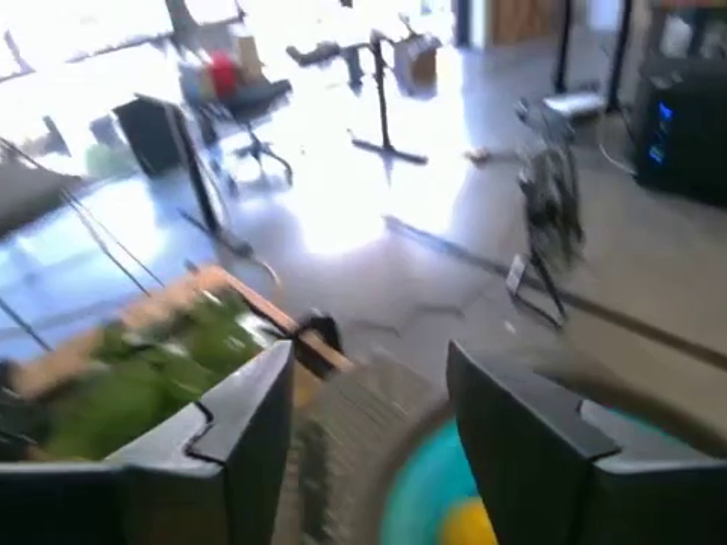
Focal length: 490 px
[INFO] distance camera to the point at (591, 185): 2.60m
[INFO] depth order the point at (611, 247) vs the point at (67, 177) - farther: The point at (611, 247)
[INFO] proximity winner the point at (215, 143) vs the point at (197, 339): The point at (197, 339)
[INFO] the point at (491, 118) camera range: 3.51m
